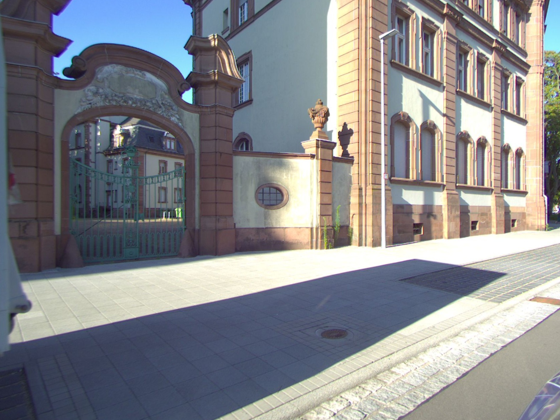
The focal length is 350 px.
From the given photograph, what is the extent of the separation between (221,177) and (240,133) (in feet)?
30.1

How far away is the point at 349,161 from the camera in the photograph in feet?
41.4

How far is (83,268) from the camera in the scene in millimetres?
7831

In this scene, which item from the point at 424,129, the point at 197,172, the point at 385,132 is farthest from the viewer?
the point at 424,129

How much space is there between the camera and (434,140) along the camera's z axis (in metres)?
15.2

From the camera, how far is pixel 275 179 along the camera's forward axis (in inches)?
440

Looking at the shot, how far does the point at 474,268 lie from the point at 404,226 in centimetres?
540

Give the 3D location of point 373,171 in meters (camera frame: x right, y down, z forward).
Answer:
(3.28, -1.31, 12.54)

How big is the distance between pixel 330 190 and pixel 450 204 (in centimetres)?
715

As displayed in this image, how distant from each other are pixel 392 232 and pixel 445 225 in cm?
438

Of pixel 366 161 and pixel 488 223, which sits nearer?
pixel 366 161

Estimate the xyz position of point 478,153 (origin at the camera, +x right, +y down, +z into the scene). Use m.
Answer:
(10.04, -2.76, 18.03)

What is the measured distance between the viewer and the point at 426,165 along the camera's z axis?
15403 millimetres

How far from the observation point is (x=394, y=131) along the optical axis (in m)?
13.6

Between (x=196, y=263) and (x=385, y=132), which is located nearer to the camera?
(x=196, y=263)

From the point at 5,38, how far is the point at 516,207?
978 inches

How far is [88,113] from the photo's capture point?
8.53 m

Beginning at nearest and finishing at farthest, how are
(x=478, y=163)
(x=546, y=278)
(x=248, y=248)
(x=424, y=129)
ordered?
(x=546, y=278)
(x=248, y=248)
(x=424, y=129)
(x=478, y=163)

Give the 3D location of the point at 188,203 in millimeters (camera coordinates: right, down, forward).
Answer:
(-2651, -171, 10128)

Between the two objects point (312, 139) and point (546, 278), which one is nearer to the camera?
point (546, 278)

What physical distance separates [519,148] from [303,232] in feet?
57.4

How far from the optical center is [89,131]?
5491 cm

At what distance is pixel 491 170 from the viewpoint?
1897cm
